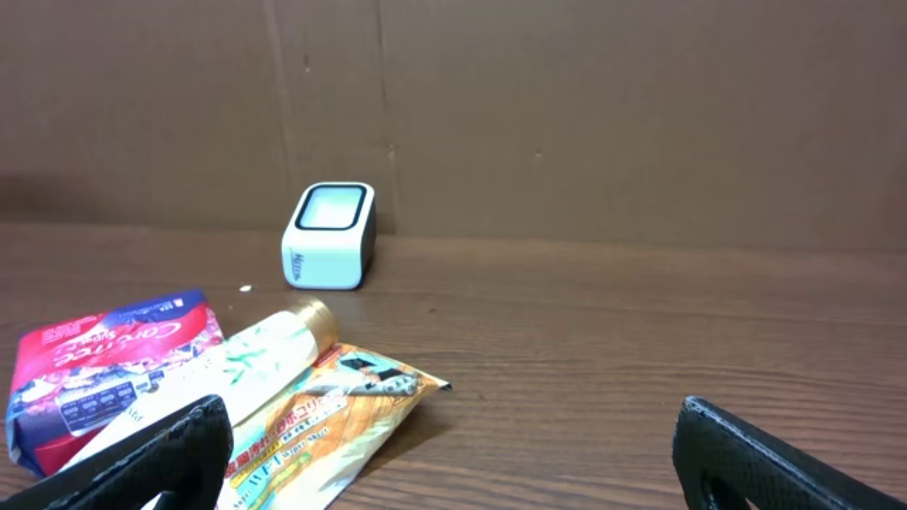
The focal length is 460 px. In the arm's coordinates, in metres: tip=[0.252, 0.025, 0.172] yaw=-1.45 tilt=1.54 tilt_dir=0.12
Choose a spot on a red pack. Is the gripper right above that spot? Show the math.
Red pack: pixel (95, 359)
Where the gripper would land: below the picture
Offset right in the picture ≈ -0.249 m
Offset up in the picture ≈ 0.179 m
Picture right, in the arm's axes = (cos(yaw), sin(yaw)) = (cos(-1.45), sin(-1.45)) = (0.121, -0.993)
Picture up, in the arm's axes = (-sin(yaw), cos(yaw)) = (0.993, 0.121)
Move = offset right · picture right + offset up · picture up = -0.249 · (0.121, -0.993) + 0.179 · (0.993, 0.121) = (0.148, 0.269) m
New position = tip + move = (0.252, 0.025) + (0.148, 0.269) = (0.400, 0.294) m
Distance to move = √(0.148² + 0.269²) = 0.307 m
Lined up (within 0.02 m)? 0.307 ≥ 0.02, so no
